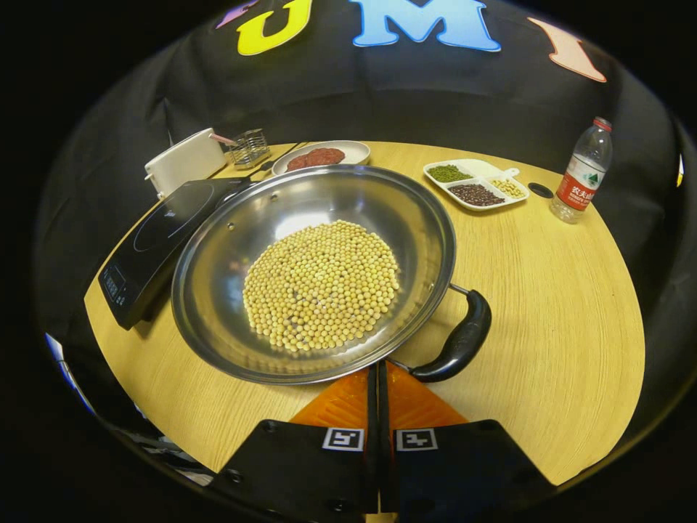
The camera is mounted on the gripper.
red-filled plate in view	YES.
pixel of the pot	(315, 269)
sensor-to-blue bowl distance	No blue bowl in view.
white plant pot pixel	Can't see any white plant pot.
